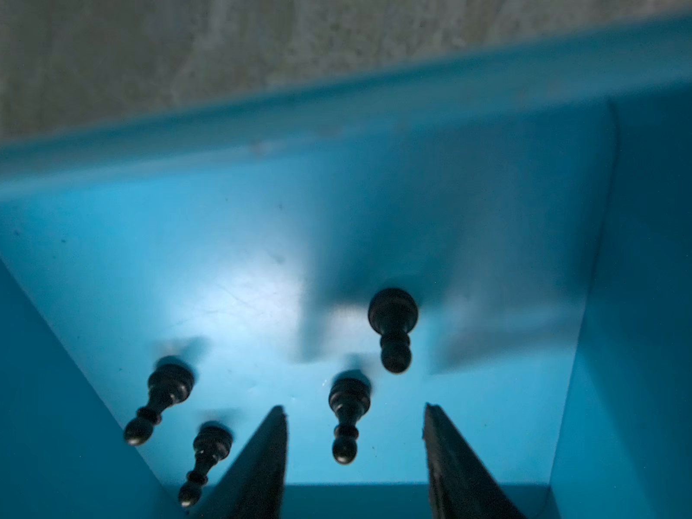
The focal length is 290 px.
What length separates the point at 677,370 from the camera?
0.06m

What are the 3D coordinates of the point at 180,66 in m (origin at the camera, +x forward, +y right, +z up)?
(0.074, -0.041, 0.045)

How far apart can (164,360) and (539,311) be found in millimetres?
133

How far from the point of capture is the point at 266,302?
9.9 centimetres

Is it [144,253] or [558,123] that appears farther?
[144,253]

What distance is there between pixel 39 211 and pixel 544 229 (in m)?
0.15

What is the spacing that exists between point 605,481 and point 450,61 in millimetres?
123

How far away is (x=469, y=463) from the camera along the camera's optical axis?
6.8cm

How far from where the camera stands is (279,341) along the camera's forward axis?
0.11 meters

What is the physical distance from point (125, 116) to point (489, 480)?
124 mm

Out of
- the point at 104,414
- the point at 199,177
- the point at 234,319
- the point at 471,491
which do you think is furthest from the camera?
the point at 104,414

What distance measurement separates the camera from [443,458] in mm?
73

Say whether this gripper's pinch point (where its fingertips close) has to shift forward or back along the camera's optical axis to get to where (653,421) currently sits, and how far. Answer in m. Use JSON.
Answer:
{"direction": "back", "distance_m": 0.027}

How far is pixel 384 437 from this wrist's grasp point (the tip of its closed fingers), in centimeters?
3.7

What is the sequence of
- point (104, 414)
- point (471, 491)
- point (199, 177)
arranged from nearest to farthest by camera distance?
1. point (471, 491)
2. point (199, 177)
3. point (104, 414)

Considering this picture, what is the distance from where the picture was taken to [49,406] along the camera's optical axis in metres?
0.11

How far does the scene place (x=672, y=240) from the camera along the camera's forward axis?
0.191ft

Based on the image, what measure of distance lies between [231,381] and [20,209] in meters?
0.08

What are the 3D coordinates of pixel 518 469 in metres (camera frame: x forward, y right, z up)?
(0.123, 0.073, -0.083)

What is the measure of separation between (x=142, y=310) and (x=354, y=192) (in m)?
0.08

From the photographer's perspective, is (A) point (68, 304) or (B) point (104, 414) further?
(B) point (104, 414)

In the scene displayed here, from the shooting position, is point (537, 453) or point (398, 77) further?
point (537, 453)

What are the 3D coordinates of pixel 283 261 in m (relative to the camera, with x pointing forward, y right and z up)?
(0.091, -0.019, -0.001)

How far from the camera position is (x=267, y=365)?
11.1 centimetres

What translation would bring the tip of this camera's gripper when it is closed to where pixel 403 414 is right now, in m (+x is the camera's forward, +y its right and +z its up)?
(0.021, 0.021, -0.008)

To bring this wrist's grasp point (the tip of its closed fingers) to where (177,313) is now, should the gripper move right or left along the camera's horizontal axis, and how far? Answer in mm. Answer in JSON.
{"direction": "left", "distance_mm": 60}

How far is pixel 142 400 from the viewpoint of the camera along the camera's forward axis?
4.89 inches
